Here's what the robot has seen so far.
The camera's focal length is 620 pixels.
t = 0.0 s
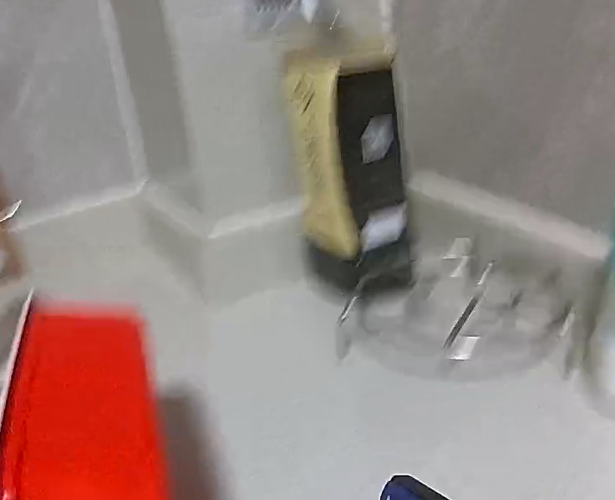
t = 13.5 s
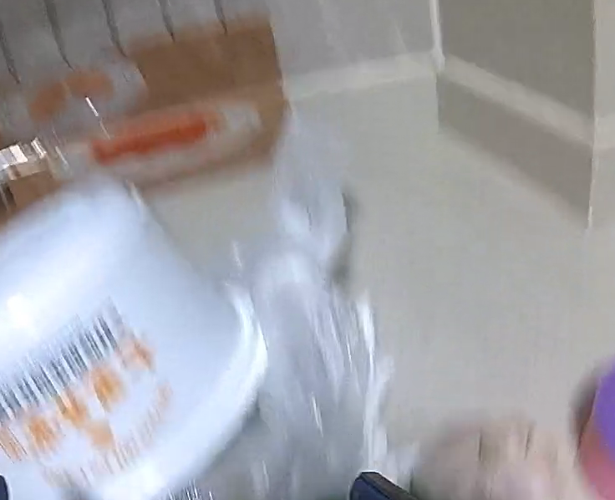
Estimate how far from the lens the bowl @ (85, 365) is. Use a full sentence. The bowl @ (85, 365) lies at roughly 174 millimeters from the camera.
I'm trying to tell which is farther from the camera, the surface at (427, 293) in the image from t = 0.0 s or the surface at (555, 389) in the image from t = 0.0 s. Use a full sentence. When the surface at (427, 293) in the image from t = 0.0 s and the surface at (555, 389) in the image from t = 0.0 s are compared by camera distance, the farther is the surface at (427, 293) in the image from t = 0.0 s.
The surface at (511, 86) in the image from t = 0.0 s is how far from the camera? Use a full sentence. From where the picture was taken, the surface at (511, 86) in the image from t = 0.0 s is about 430 millimeters away.
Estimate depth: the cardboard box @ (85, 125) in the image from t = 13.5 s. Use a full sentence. The depth of the cardboard box @ (85, 125) in the image from t = 13.5 s is 448 millimeters.
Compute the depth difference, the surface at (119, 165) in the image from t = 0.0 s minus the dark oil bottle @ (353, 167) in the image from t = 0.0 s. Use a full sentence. The difference in camera distance, the surface at (119, 165) in the image from t = 0.0 s minus the dark oil bottle @ (353, 167) in the image from t = 0.0 s, is 201 millimeters.
